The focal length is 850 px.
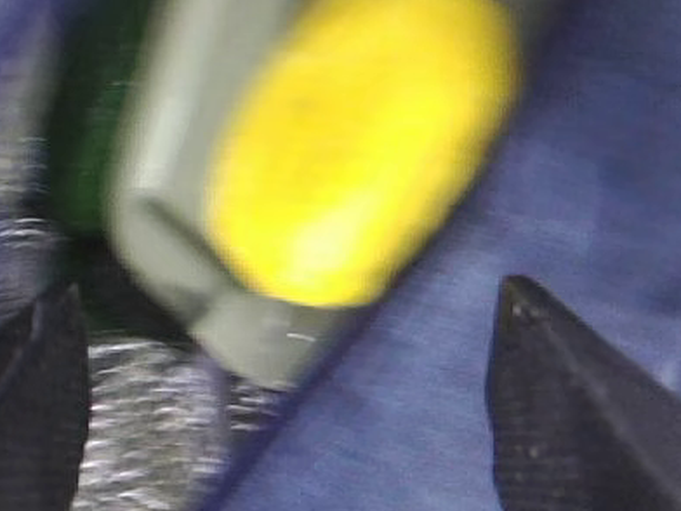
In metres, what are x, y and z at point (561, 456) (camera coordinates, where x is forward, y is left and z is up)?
(0.099, -0.024, -0.022)

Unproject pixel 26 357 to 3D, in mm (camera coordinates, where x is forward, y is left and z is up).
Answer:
(97, 36, -12)

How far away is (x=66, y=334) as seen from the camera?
0.357 feet

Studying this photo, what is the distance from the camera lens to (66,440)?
112mm

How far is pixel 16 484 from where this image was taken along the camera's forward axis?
9.5 cm

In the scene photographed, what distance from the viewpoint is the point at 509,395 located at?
115 mm

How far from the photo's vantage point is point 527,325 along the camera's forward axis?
0.11 meters

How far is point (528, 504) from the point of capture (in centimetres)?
11.1

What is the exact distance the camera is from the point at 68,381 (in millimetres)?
111

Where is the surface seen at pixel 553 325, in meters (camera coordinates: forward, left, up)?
(0.106, -0.026, -0.008)

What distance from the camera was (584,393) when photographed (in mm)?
92

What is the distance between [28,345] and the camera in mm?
100
